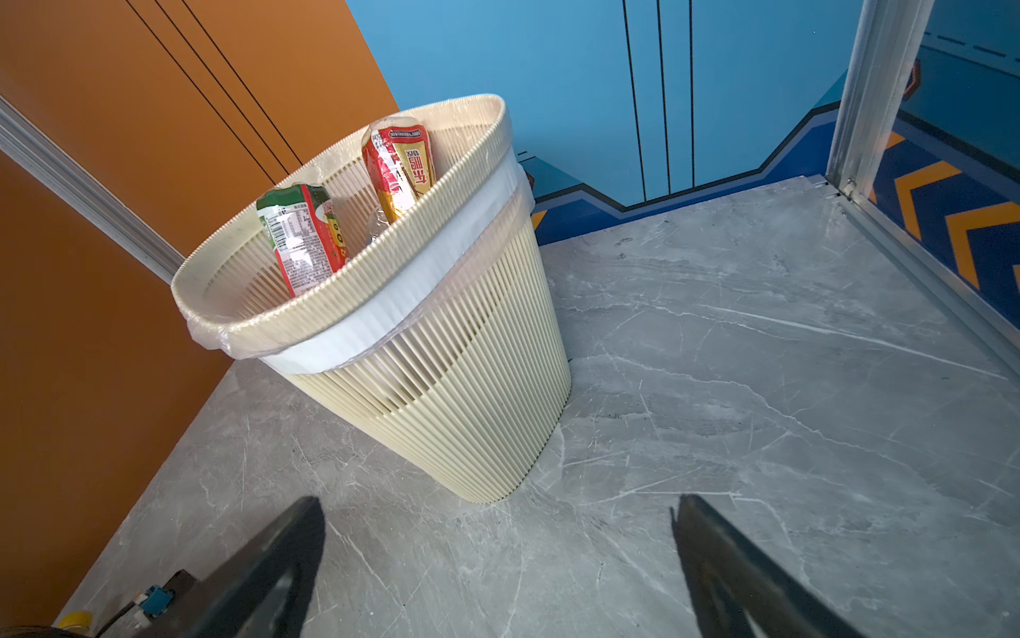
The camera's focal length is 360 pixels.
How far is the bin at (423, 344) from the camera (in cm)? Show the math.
Actual size ≈ 21.8 cm
Edge pixels: (330, 410), (506, 109)
Size in pixels = √((506 - 330)² + (410 - 109)²) = 349 px
Distance from the camera = focal length · actual size / size in pixels = 360 · 21.8 / 349 = 22.5 cm
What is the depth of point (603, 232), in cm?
60.6
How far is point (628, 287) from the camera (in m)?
0.50
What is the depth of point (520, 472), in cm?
37.0
